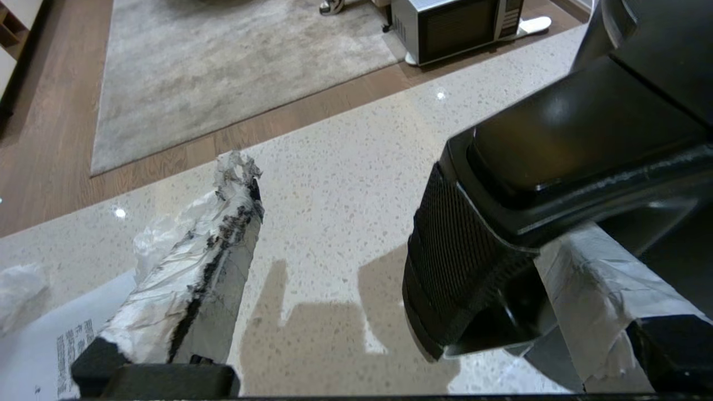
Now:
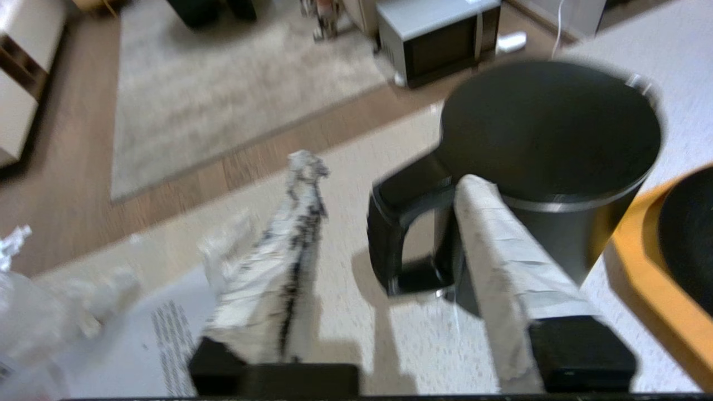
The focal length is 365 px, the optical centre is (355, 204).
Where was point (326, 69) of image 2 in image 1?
[331, 44]
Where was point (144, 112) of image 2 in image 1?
[133, 80]
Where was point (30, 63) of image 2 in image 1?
[11, 20]
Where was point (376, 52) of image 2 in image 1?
[387, 28]
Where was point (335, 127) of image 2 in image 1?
[337, 106]
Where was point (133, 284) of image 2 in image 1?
[40, 292]
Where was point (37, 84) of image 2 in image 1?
[18, 43]
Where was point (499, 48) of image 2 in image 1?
[521, 29]
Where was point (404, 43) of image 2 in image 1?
[419, 16]
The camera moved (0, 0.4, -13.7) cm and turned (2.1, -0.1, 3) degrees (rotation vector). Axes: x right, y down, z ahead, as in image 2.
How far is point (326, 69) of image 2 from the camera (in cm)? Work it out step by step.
In image 1: (331, 44)
Lens distortion: small
Corrected for the turn = (331, 44) rotated by (-2.1, 0.1, -3) degrees = (324, 61)
Disparity in y = 61 − 69 = -8 px, too small to triangulate
Estimated depth ≈ 217.0 cm
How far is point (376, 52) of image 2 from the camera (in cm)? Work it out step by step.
In image 1: (387, 28)
Lens distortion: small
Corrected for the turn = (387, 28) rotated by (-2.1, 0.1, -3) degrees = (378, 43)
Disparity in y = 43 − 52 = -9 px, too small to triangulate
Estimated depth ≈ 215.3 cm
